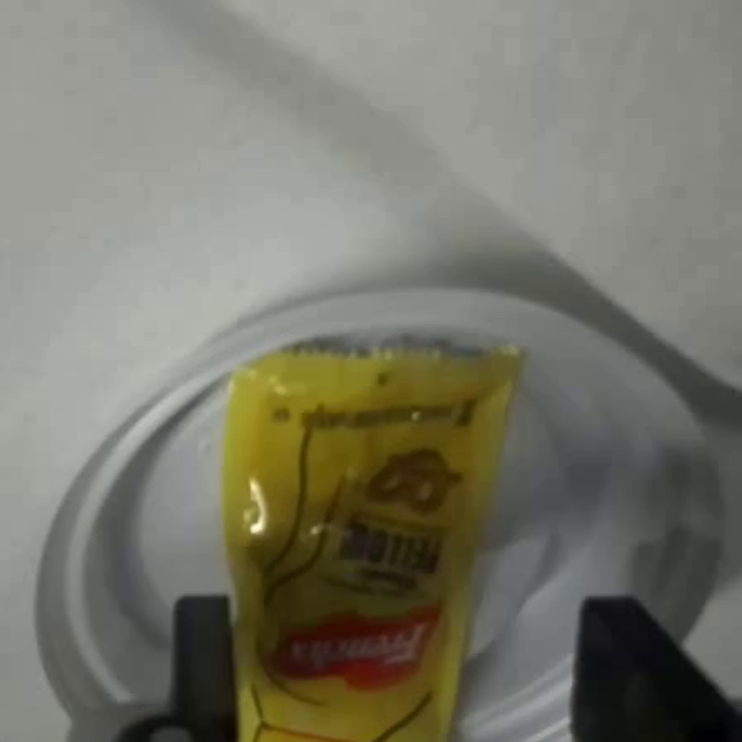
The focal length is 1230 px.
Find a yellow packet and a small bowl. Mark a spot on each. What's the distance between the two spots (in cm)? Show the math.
Yellow packet: at (368, 548), depth ≈ 16.8 cm
Small bowl: at (625, 490), depth ≈ 17.9 cm
Difference in the image plane ≈ 4.0 cm
Depth difference = 17.9 - 16.8 = 1.1 cm
Distance = √(difference in the image plane² + depth difference²) = √(4.0² + 1.1²) = 4.1 cm
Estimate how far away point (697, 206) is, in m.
0.149
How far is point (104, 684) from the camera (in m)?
0.195
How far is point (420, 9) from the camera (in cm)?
12.8
